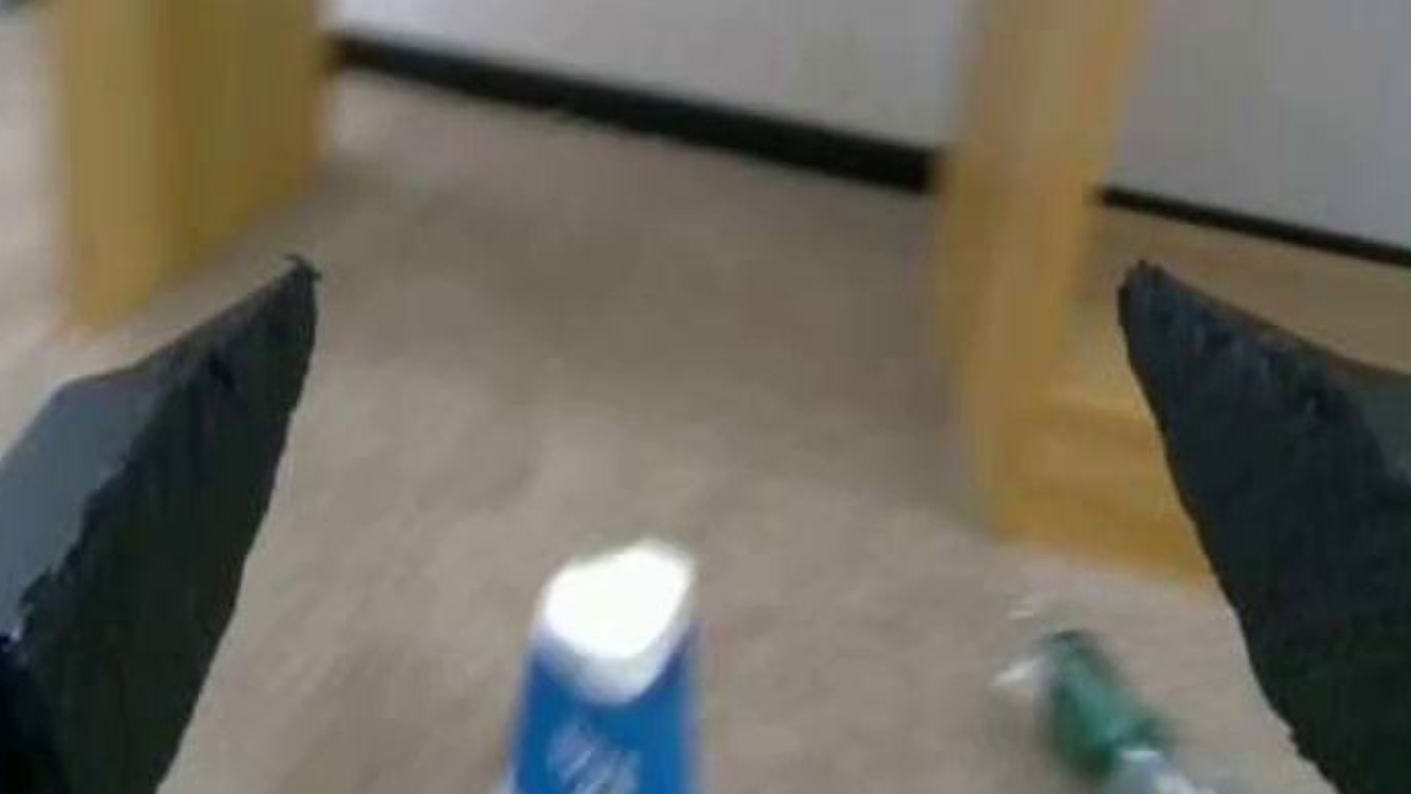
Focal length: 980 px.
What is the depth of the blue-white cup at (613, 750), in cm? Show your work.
Real size: about 8.0 cm
Opposite edges: (510, 757), (694, 746)
Size in the image = sqrt((694 - 510)^2 + (757 - 746)^2) = 184 px
Depth = focal length * real size / size in the image = 980 * 8.0 / 184 = 42.6 cm
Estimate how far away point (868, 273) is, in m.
1.035
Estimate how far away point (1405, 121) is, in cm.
115.2
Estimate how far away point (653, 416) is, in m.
0.753
